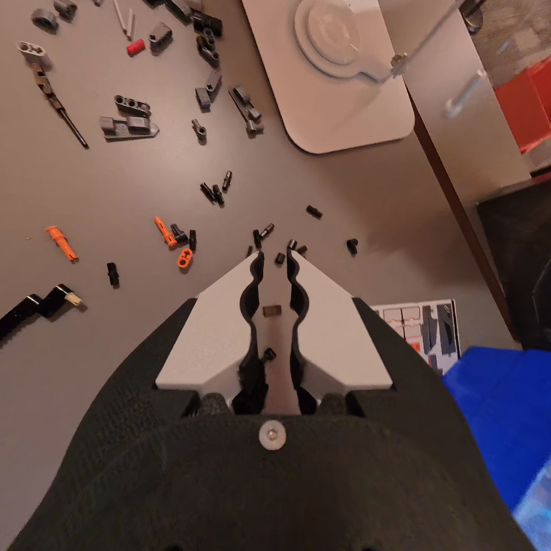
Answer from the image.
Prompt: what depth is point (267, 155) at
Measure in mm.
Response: 214 mm.

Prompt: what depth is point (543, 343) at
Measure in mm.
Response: 278 mm.

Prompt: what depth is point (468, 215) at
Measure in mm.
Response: 290 mm.

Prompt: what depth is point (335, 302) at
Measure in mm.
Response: 92 mm.

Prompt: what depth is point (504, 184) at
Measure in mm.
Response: 317 mm.

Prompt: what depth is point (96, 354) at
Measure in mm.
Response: 162 mm.

